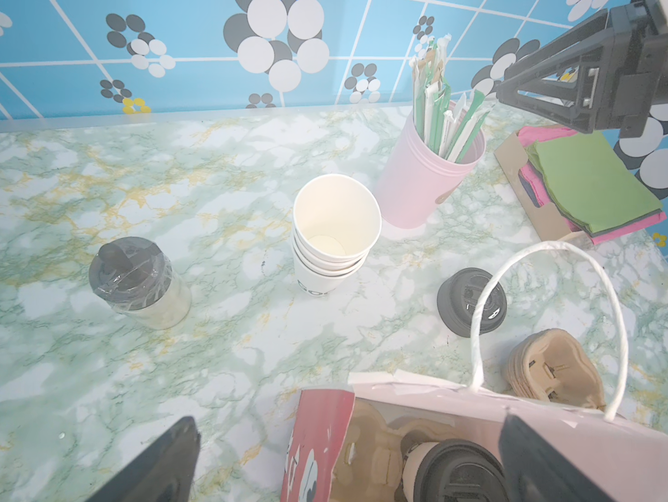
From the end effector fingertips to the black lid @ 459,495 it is 9.1 inches.
